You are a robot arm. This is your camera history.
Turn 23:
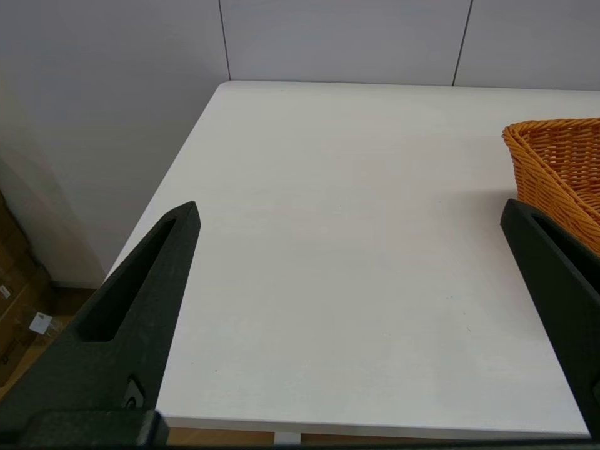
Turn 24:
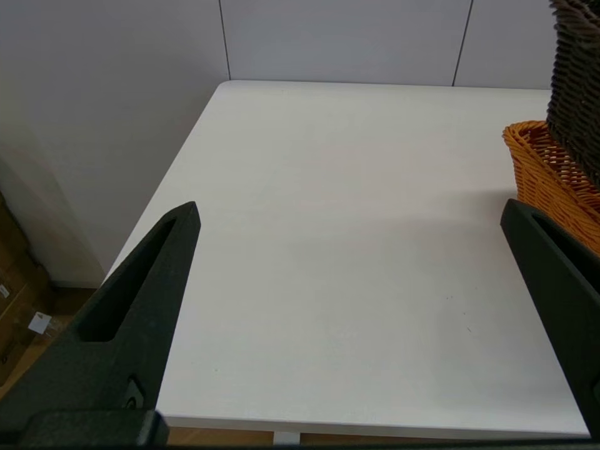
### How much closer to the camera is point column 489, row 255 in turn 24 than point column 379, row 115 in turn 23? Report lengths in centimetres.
23.8 centimeters.

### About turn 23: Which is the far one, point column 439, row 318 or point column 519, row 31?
Point column 519, row 31.

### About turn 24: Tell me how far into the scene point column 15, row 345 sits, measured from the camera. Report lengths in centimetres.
109.2 centimeters.

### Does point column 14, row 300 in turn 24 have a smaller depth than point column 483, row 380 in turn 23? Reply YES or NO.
NO.

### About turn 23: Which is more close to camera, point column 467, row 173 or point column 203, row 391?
Point column 203, row 391.

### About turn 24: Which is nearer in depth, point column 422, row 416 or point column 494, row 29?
Point column 422, row 416.

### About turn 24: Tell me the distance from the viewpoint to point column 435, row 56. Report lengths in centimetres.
69.6 centimeters.

